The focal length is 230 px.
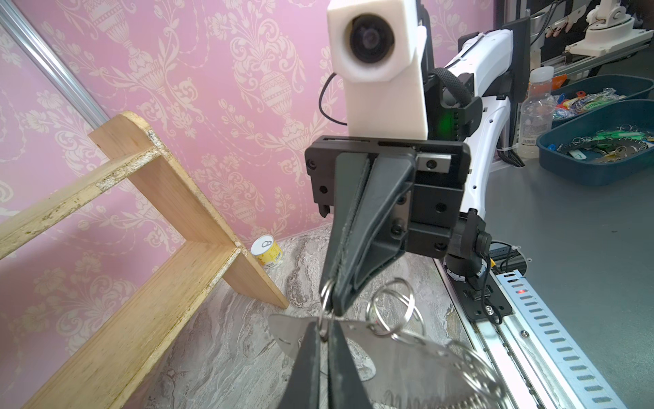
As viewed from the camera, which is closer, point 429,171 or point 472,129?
point 429,171

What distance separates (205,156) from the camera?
689 mm

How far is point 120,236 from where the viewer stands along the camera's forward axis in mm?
605

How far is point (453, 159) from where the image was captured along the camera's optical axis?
0.446ft

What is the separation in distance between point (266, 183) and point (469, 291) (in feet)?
1.933

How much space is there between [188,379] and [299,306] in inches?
11.45

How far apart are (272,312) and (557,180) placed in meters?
0.739

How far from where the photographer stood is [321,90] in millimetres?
590

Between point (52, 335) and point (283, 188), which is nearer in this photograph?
point (52, 335)

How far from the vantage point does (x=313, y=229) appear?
2.508ft

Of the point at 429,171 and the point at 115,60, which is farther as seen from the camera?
the point at 115,60

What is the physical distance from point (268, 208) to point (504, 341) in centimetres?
66.6

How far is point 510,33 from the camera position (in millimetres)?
335

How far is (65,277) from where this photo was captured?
48.4cm

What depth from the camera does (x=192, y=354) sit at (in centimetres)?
57.5

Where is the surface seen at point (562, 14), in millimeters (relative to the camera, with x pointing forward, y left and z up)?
(489, -511, 371)

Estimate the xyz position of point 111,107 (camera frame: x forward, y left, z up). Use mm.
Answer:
(614, 570, 233)
